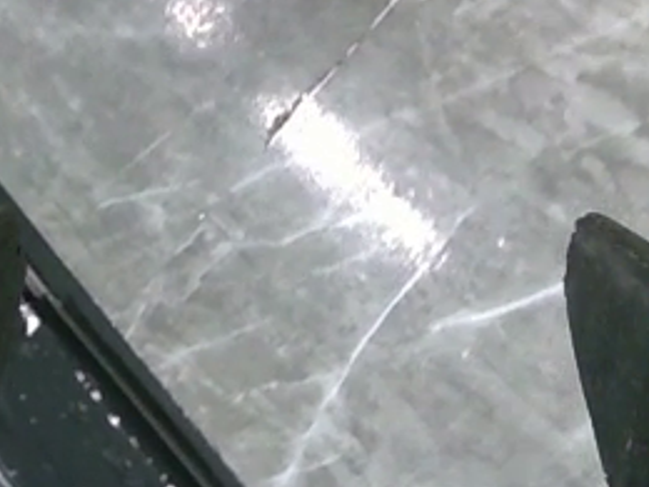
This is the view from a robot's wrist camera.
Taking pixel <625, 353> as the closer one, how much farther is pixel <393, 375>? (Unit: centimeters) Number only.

26.3

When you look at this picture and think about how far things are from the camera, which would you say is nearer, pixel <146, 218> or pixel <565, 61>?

pixel <565, 61>

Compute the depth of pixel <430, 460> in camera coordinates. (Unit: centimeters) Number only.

38.2

